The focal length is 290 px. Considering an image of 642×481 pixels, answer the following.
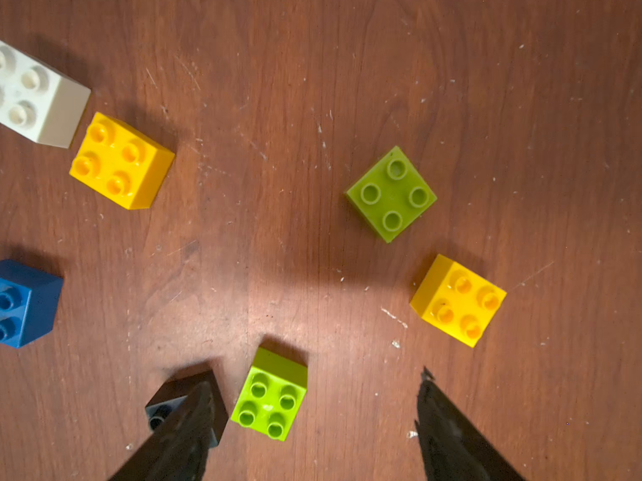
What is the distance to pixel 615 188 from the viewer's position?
155 millimetres

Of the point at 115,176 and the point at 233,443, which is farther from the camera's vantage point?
the point at 233,443

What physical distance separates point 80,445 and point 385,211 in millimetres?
220

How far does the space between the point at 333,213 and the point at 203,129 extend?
80 mm

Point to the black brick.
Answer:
(164, 410)

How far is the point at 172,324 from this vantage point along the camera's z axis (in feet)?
0.535

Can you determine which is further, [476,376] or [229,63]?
[476,376]

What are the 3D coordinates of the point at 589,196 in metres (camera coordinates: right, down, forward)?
(0.148, -0.022, 0.155)

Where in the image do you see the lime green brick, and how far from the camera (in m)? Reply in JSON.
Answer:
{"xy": [270, 394], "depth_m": 0.148}

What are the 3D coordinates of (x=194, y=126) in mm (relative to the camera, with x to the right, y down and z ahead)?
(-66, -55, 150)

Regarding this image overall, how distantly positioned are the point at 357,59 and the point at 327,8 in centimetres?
2.7

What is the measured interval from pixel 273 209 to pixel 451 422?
11.7cm

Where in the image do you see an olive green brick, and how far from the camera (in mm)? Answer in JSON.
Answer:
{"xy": [390, 194], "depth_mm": 137}

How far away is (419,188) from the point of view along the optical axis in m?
0.133

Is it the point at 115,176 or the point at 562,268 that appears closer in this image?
the point at 115,176

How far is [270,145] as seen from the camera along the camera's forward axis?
0.151 metres

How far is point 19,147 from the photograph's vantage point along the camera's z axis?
0.150 metres

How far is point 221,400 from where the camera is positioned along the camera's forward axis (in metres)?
0.167

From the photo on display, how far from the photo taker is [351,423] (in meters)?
0.172

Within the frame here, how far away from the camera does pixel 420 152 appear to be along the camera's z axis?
0.500 ft
